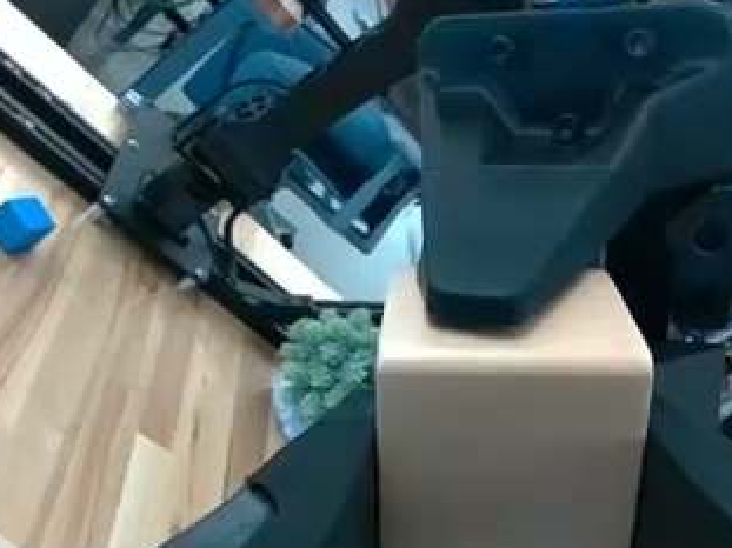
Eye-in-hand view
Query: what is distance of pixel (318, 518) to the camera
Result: Looks like 6.7cm.
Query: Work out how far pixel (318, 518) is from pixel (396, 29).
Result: About 54.2cm apart.
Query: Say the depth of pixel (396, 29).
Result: Approximately 56.9cm.
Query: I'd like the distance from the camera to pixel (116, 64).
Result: The camera is 238.5cm from pixel (116, 64).
